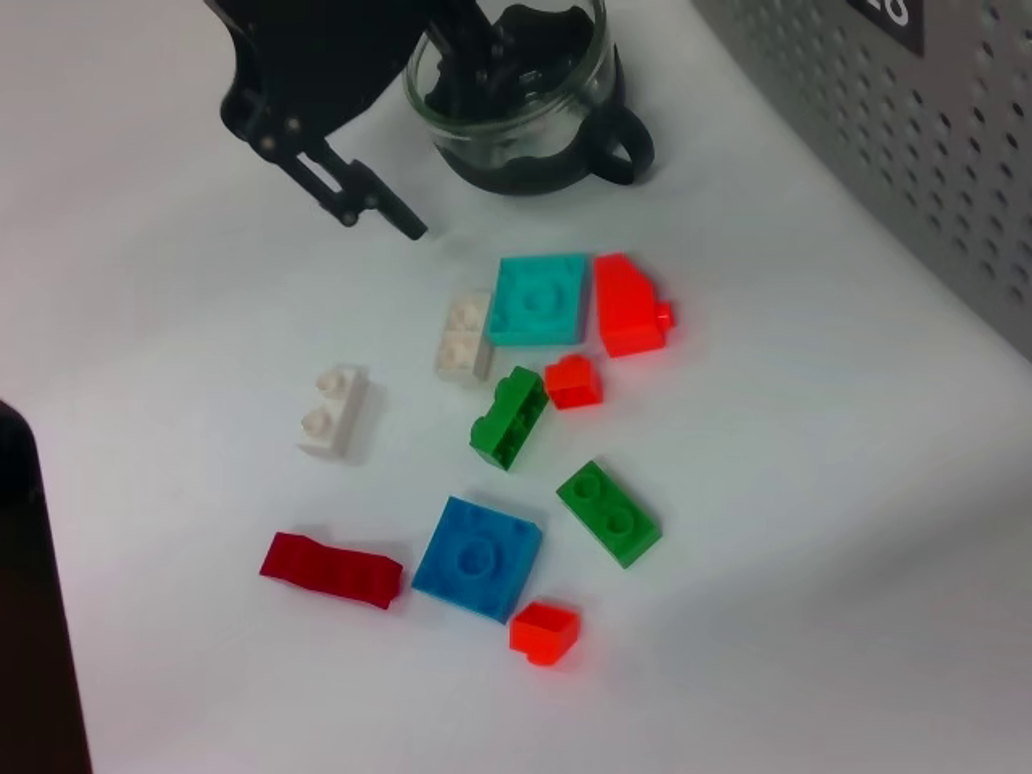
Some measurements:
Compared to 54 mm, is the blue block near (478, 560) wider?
no
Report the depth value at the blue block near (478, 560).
301 mm
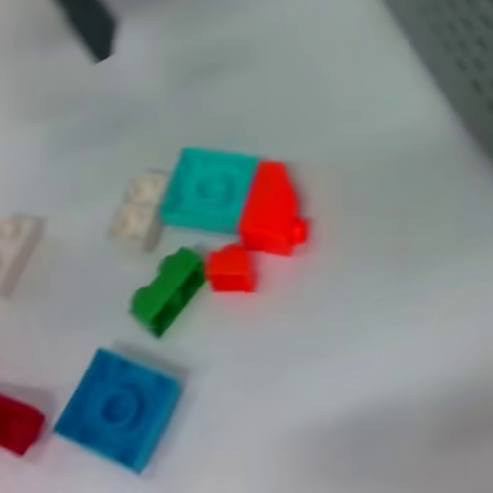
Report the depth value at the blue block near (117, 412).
258 mm
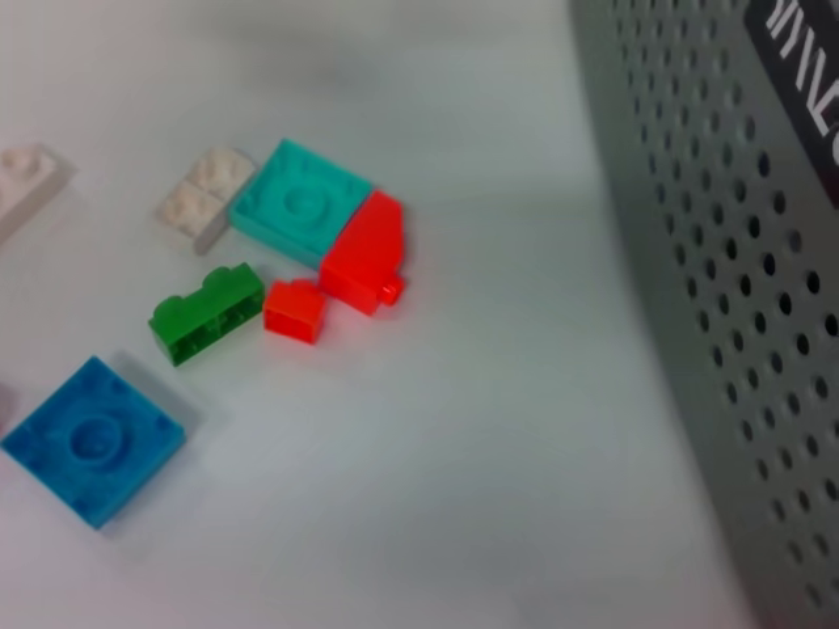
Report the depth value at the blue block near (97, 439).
202 mm
